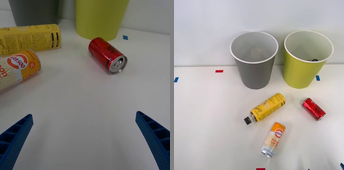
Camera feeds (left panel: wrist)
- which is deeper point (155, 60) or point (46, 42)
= point (155, 60)
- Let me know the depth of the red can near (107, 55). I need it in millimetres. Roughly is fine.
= 321
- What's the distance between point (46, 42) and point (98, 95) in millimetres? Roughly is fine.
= 200
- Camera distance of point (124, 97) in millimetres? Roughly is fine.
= 290
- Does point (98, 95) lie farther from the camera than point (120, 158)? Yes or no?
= yes
